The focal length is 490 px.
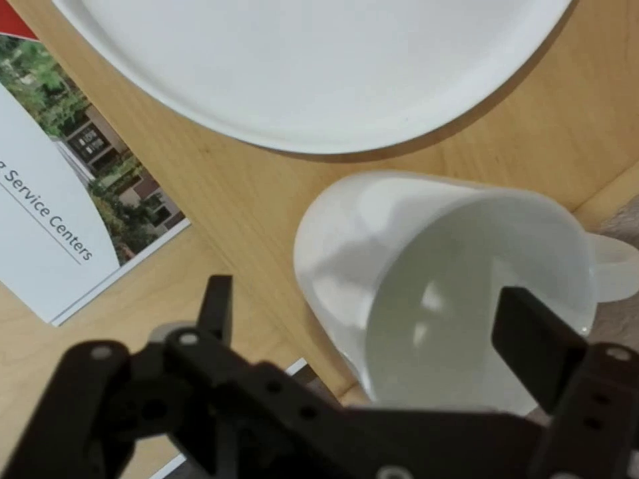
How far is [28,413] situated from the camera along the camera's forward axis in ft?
0.84

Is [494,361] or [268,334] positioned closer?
[494,361]

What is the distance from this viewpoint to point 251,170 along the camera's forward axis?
0.768 feet

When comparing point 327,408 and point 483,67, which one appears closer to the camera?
point 327,408

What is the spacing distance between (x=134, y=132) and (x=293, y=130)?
71 mm

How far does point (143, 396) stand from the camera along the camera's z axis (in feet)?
0.35

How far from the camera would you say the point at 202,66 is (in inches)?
7.95

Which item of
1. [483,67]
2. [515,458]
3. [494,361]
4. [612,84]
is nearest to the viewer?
[515,458]

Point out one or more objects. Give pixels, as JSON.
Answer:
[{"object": "handle", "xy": [619, 269]}, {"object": "white mug", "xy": [440, 286]}]

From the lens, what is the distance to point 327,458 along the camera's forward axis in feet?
0.24

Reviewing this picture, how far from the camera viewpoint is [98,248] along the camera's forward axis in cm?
24.4

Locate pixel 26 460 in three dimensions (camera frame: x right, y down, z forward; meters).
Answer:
(-0.046, 0.035, 0.074)

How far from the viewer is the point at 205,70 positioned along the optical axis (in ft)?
0.67

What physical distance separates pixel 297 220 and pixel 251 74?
2.98 inches

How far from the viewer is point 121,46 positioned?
7.39 inches

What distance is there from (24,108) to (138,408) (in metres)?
0.17

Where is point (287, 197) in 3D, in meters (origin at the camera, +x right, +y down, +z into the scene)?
(-0.016, -0.021, 0.245)

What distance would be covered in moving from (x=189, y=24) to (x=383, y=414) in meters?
0.17
